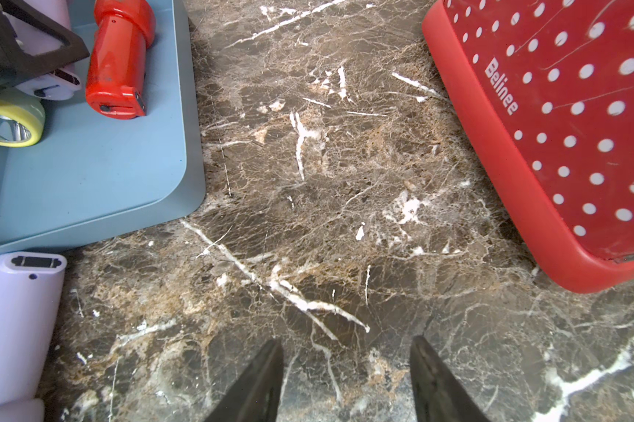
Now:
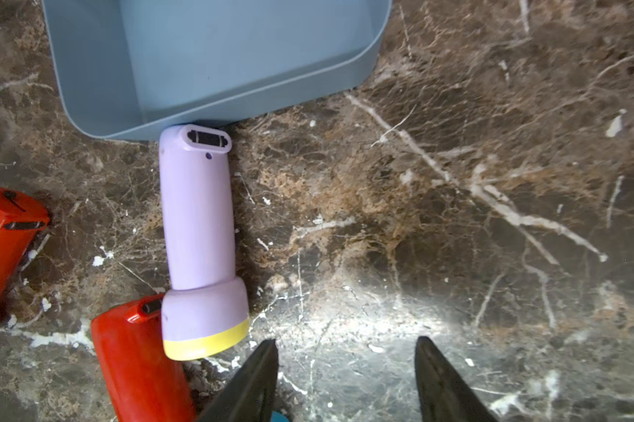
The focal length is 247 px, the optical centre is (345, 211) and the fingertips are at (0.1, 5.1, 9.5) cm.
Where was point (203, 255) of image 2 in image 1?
out of view
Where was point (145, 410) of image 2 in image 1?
out of view
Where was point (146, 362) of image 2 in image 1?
out of view
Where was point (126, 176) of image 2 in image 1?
out of view
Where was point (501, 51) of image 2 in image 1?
[288, 190]
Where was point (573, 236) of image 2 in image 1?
[344, 314]
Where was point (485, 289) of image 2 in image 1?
[284, 372]
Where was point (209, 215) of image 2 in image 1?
[15, 332]
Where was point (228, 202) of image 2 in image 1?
[50, 318]
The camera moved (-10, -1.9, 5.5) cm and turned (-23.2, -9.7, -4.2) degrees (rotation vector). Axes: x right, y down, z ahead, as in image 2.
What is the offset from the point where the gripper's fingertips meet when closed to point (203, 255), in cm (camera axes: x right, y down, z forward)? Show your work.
In image 1: out of view, so can't triangulate
Depth ≈ 14.2 cm
Right of the camera = (x − centre x) × depth ÷ focal length = (203 − 345) × 14.2 ÷ 247 = -8.2 cm
Down from the camera = (y − centre y) × depth ÷ focal length = (255 − 211) × 14.2 ÷ 247 = 2.5 cm
From the fingertips = (right, down, depth) − fingertips = (-8.2, 2.5, 14.2) − (0.1, 5.1, 9.5) = (-8.3, -2.6, 4.7) cm
Would closing now pinch that exact spot? no
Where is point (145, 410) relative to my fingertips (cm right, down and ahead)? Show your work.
In image 1: out of view, so can't triangulate
Depth ≈ 15.4 cm
Right of the camera ≈ -12.5 cm
Down from the camera ≈ 11.6 cm
From the fingertips = (right, down, depth) − fingertips = (-12.5, 11.6, 15.4) − (0.1, 5.1, 9.5) = (-12.6, 6.5, 5.9) cm
Would closing now pinch that exact spot? no
